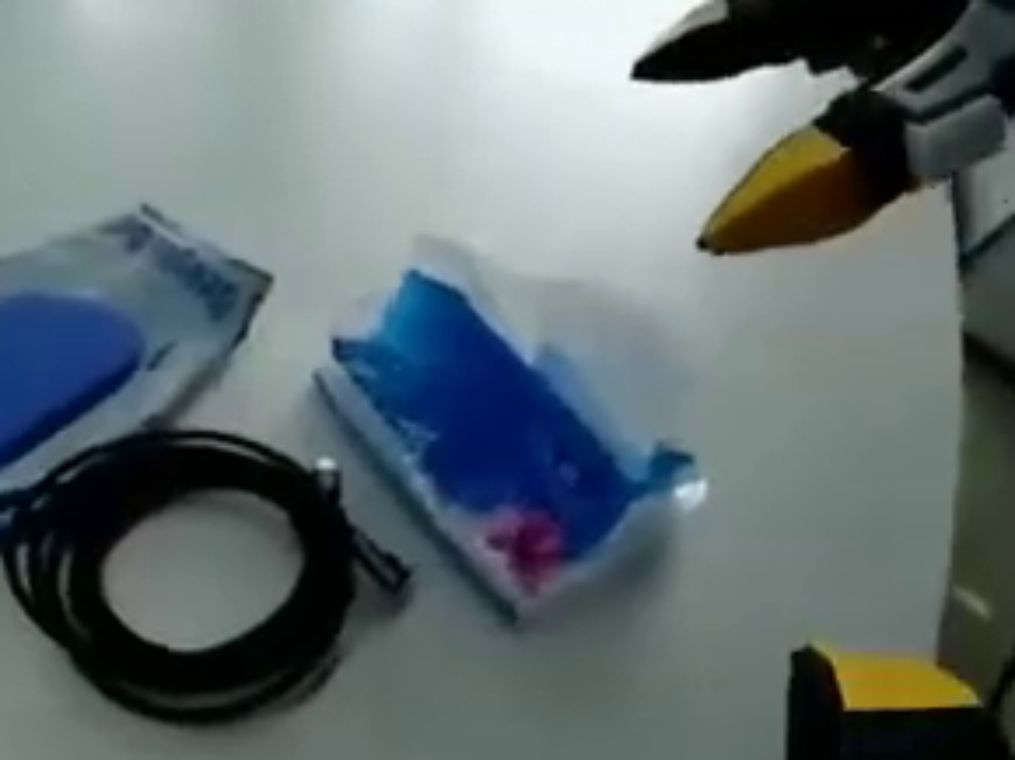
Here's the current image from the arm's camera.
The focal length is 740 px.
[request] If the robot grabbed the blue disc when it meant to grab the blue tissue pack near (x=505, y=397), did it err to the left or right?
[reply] left
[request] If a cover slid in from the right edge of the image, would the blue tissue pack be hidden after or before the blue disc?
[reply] before
